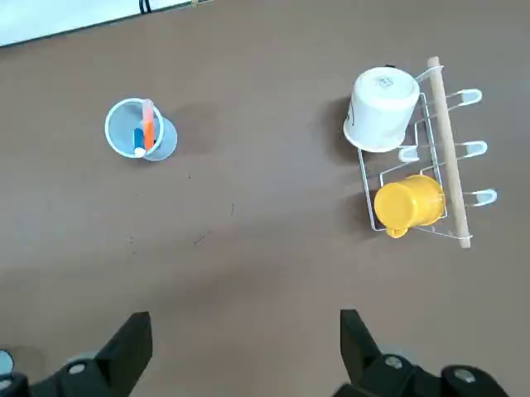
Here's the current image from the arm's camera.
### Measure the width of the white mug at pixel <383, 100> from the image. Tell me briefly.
Best guess: 84mm.

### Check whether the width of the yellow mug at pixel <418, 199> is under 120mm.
yep

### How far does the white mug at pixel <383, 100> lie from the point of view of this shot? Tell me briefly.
419mm or so.

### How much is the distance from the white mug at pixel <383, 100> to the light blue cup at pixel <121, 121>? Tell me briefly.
Just about 393mm.

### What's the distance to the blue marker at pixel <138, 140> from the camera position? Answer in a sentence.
I'd estimate 514mm.

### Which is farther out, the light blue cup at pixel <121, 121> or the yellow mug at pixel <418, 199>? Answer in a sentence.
The light blue cup lies farther out.

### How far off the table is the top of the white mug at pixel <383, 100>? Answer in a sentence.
Its top is 156mm up.

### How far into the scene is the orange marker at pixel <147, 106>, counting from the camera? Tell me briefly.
Approximately 464mm.

